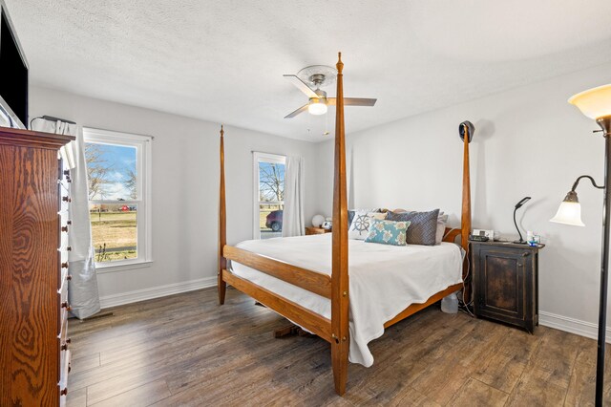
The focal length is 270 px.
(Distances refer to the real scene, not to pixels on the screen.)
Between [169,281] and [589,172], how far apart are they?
483cm

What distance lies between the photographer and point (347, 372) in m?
1.99

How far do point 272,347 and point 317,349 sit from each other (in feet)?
1.25

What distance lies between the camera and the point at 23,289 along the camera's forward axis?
3.16ft

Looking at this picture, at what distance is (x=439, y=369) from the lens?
79.7 inches

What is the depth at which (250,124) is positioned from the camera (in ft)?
13.9

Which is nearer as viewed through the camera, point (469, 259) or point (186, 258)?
point (469, 259)

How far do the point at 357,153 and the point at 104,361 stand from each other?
4099 millimetres

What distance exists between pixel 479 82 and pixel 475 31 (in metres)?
1.03

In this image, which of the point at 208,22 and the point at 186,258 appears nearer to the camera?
the point at 208,22

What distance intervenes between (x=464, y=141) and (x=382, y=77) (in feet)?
4.16

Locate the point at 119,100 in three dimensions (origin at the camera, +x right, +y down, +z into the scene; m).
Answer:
(-2.23, -1.23, 3.28)

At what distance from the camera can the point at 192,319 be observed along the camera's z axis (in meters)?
2.88

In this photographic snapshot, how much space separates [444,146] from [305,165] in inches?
98.4

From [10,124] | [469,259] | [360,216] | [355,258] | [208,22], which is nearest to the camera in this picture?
[10,124]

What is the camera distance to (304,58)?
231 cm

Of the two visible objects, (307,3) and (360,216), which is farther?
(360,216)

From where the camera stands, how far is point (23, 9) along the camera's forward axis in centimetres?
174

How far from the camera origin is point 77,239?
2.99 metres

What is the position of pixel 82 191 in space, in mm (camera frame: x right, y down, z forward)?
(-2477, -133, 3041)

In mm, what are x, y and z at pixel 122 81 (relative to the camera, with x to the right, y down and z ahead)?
(-1846, -1229, 2764)

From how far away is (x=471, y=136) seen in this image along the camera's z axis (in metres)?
3.17

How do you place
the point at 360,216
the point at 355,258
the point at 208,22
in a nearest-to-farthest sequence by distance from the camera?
the point at 208,22 < the point at 355,258 < the point at 360,216
